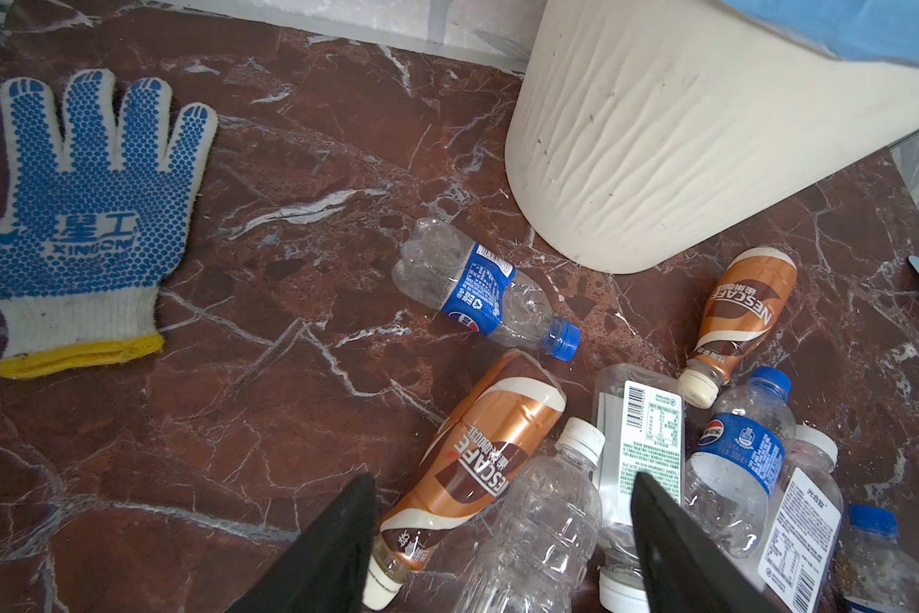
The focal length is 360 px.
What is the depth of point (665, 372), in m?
0.349
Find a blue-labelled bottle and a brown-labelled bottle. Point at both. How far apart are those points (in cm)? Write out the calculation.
Blue-labelled bottle: at (449, 273), depth ~ 26.3 cm
Brown-labelled bottle: at (495, 428), depth ~ 22.7 cm
Gap across the image ~ 9.8 cm
Depth gap = 26.3 - 22.7 = 3.6 cm
Straight-line distance = sqrt(gap across the image**2 + depth gap**2) = sqrt(9.8**2 + 3.6**2) = 10.4 cm
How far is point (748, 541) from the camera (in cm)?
26.2
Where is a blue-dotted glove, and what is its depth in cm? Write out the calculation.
Pixel: (87, 242)
Edge pixels: (86, 365), (111, 73)
Size in pixels = sqrt((111 - 86)**2 + (365 - 73)**2) = 293 px
Real size ~ 21.0 cm
Distance = focal length * real size / size in pixels = 360 * 21.0 / 293 = 25.8 cm
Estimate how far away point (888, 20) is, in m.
0.125
